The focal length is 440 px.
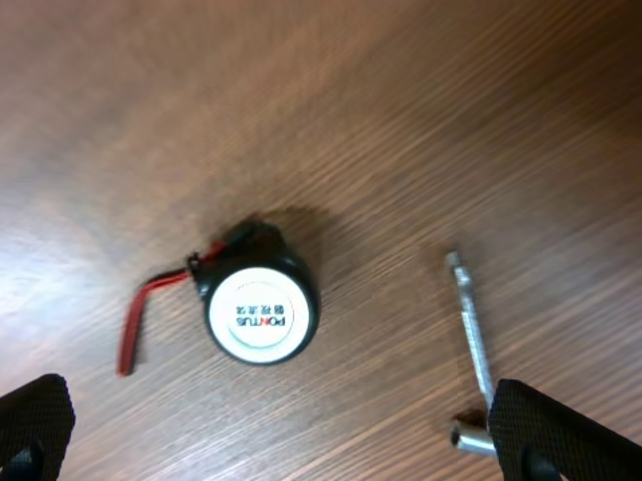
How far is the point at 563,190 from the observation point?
0.735 feet

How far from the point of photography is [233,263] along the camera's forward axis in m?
0.192

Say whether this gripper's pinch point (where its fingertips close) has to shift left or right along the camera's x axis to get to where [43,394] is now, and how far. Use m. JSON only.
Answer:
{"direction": "left", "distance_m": 0.045}

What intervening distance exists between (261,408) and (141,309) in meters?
0.090

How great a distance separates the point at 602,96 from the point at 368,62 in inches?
4.35

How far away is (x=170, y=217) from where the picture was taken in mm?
216

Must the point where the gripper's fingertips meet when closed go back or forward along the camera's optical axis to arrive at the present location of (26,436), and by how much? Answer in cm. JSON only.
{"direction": "back", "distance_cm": 2.1}

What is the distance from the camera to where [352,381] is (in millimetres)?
249

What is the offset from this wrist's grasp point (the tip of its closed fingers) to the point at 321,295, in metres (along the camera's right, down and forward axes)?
(0.009, -0.005, 0.139)

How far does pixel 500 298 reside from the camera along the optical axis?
0.785 feet

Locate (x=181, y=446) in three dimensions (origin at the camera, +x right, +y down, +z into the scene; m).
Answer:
(-0.085, 0.126, 0.257)

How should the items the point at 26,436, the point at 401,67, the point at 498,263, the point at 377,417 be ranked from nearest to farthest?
the point at 26,436 < the point at 401,67 < the point at 498,263 < the point at 377,417

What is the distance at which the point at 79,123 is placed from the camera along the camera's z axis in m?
0.200

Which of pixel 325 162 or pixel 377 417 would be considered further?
pixel 377 417

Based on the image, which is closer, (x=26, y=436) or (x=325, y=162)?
(x=26, y=436)

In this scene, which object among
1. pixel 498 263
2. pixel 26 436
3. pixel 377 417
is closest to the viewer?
pixel 26 436

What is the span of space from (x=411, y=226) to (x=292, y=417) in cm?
13.1

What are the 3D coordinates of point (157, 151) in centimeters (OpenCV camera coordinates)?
(-8.0, -4.4, 20.6)

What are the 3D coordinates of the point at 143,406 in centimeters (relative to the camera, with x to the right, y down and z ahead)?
(-10.5, 9.8, 24.7)

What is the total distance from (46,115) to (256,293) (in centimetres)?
13.4

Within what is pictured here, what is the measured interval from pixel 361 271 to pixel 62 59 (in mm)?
179

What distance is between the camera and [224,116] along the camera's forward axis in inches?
8.02

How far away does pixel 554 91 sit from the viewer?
0.210m

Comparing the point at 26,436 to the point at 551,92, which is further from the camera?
the point at 551,92

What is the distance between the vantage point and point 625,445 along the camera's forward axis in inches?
2.70

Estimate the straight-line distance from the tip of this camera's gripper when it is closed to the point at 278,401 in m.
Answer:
0.168

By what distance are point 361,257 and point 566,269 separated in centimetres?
10.7
